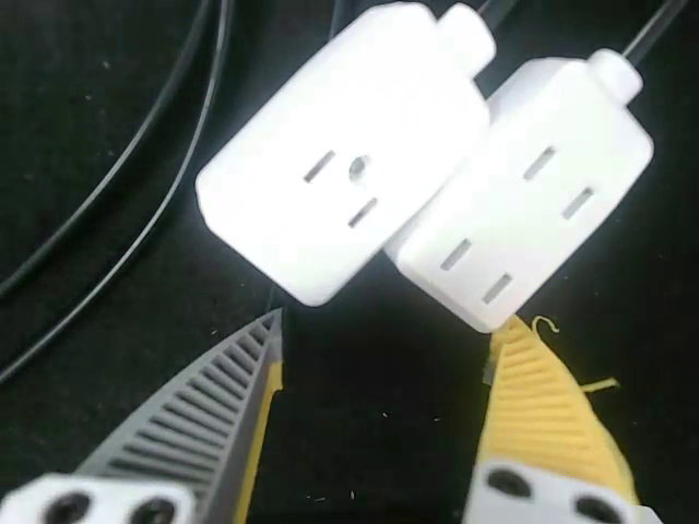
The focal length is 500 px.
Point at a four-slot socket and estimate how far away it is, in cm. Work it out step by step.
Position in the image: (523, 195)
Opposite edges: (439, 301), (624, 57)
Apparent size = sqrt((624 - 439)^2 + (301 - 57)^2) = 306 px
True size: about 5.7 cm
Distance = focal length * true size / apparent size = 500 * 5.7 / 306 = 9.3 cm
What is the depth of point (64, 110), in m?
0.102
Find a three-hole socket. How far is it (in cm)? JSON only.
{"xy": [344, 195], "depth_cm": 8.8}
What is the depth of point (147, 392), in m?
0.127
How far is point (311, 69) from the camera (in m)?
0.085
